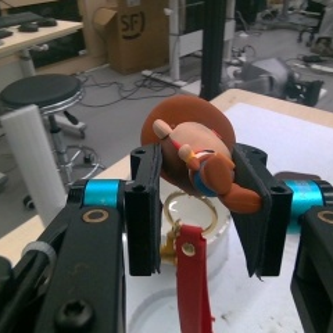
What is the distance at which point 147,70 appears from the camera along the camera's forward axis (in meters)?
2.665

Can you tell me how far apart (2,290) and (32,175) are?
12.7 cm

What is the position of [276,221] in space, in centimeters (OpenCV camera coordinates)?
(3.0, 1.5, 8.0)

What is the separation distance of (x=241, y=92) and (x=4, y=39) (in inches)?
42.27

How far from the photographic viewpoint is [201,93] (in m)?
1.558

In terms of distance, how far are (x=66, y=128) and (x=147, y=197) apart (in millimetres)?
1882

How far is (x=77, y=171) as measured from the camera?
4.876 feet

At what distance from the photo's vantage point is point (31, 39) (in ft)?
4.270

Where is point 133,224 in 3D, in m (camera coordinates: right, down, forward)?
(-0.009, 0.016, 0.082)

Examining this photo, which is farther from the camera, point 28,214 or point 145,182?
point 28,214

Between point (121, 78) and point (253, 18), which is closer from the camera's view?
point (121, 78)

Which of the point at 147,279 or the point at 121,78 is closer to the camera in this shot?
the point at 147,279

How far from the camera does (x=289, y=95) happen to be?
1.933m

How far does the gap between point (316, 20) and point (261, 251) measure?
4.052 m

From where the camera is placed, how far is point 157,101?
216.5 centimetres

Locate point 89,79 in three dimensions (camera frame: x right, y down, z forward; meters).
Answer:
(-0.646, -0.730, 2.535)

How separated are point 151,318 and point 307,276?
287 millimetres

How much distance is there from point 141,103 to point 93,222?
2132mm

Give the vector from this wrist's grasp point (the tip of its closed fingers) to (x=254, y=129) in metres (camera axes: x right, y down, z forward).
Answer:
(0.175, -0.085, 0.519)

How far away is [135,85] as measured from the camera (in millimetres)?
2423

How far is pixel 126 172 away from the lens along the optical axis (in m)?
0.555

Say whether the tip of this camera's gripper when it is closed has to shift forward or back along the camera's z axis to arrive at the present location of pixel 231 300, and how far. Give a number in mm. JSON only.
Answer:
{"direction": "forward", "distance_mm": 224}

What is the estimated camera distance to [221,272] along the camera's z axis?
36.6cm

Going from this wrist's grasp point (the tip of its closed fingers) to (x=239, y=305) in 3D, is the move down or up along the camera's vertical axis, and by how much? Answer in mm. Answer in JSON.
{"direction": "down", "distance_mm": 147}

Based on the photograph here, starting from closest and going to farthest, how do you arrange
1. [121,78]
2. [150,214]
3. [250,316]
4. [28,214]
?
[150,214] < [250,316] < [28,214] < [121,78]

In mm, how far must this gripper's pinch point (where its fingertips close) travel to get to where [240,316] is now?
269

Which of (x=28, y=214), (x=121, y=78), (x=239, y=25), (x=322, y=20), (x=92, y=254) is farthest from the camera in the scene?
(x=239, y=25)
